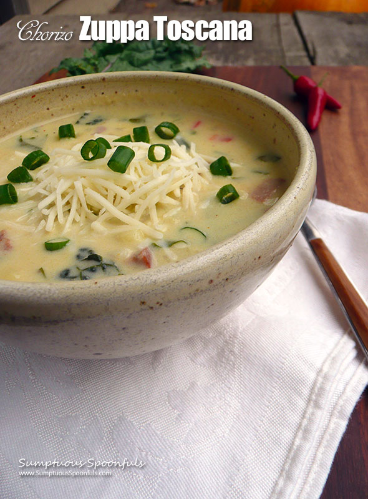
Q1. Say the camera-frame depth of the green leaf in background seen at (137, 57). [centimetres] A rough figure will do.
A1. 54 centimetres

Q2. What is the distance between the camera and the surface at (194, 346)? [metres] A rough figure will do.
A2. 0.33 metres

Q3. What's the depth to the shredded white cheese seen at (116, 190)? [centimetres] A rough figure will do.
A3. 32 centimetres

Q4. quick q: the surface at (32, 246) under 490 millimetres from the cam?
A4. yes

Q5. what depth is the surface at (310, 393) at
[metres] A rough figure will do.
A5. 0.31 metres

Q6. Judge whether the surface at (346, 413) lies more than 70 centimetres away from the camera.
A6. no

